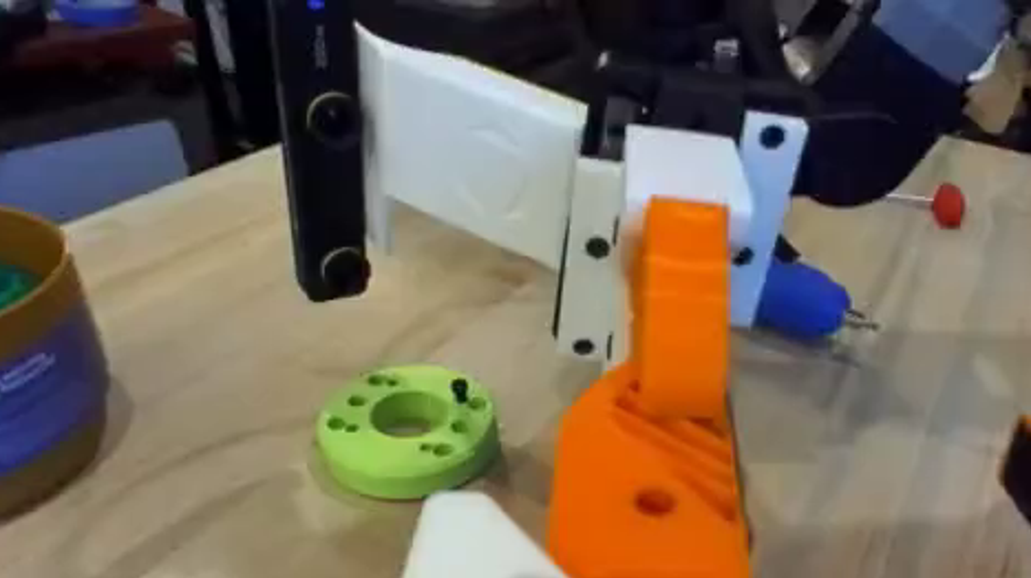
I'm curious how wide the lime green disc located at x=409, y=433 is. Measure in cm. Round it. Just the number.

9

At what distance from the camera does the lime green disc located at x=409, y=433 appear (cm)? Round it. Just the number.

42

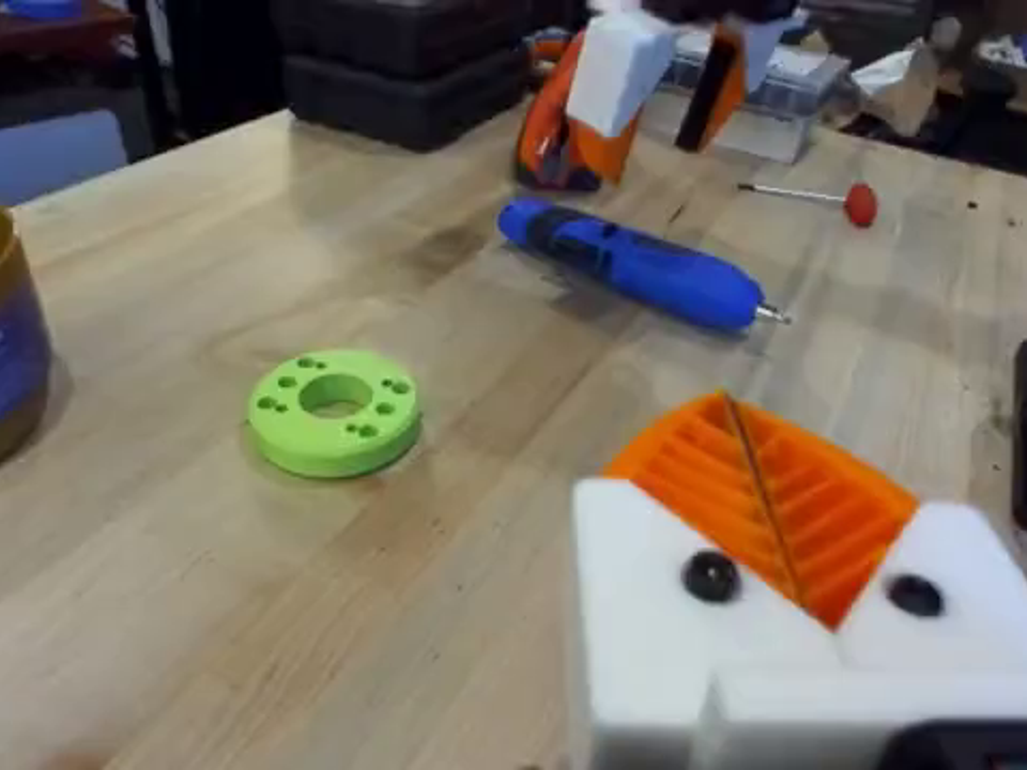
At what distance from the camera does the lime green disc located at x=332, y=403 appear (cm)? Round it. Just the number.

43

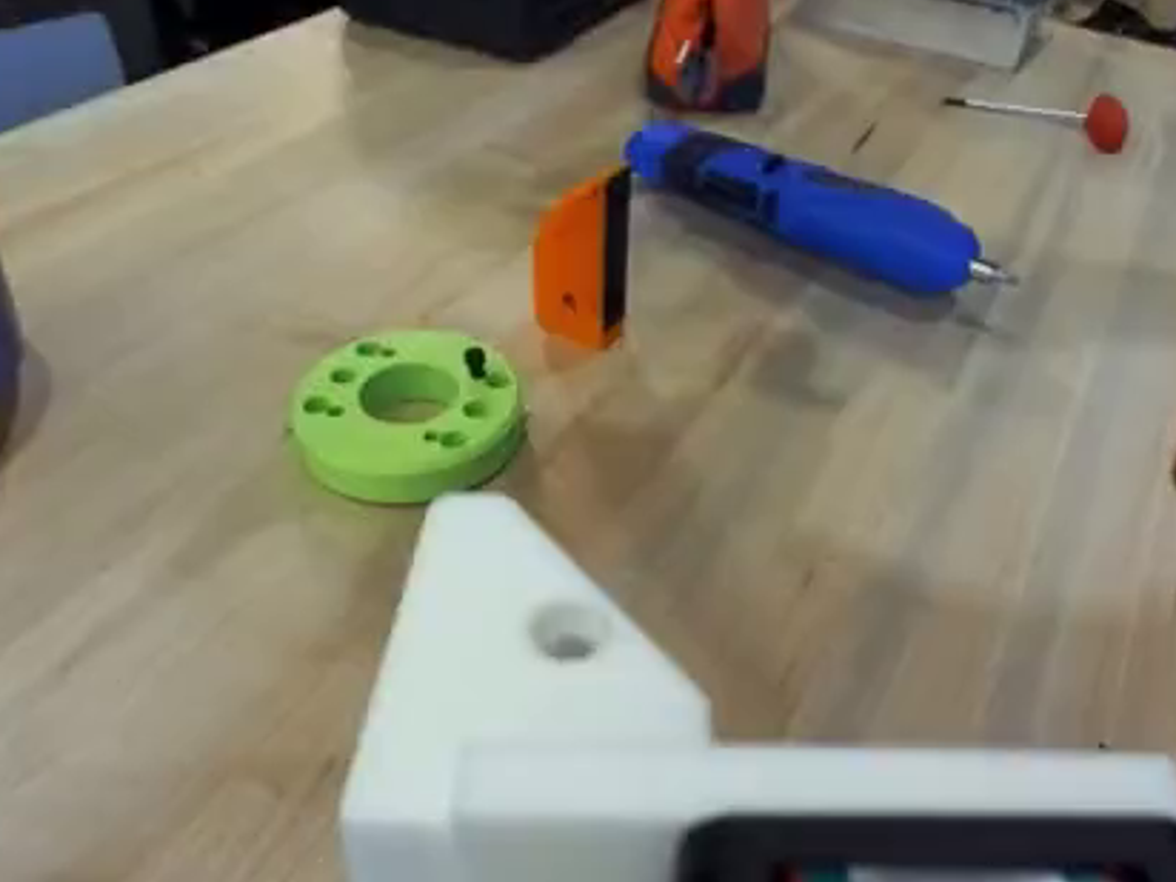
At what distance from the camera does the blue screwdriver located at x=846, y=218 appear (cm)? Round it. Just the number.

52

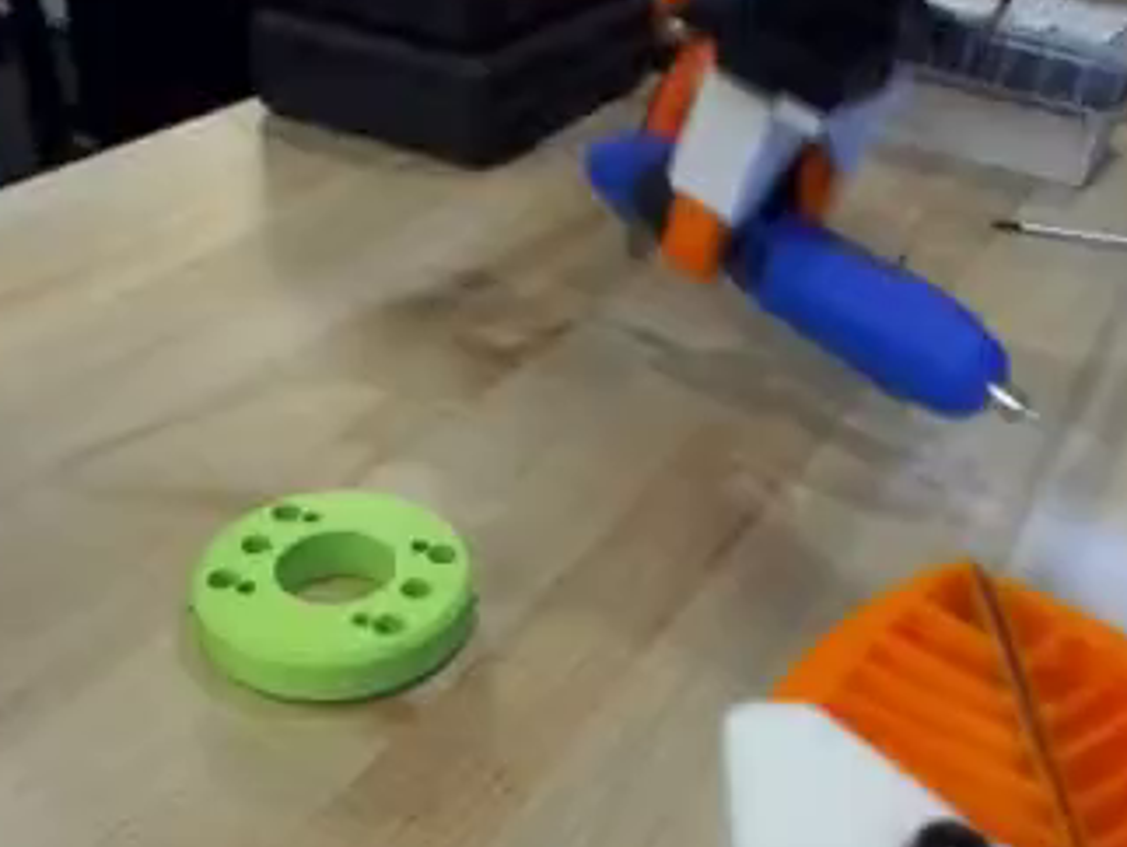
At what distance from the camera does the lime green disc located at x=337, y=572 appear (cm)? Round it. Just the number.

43

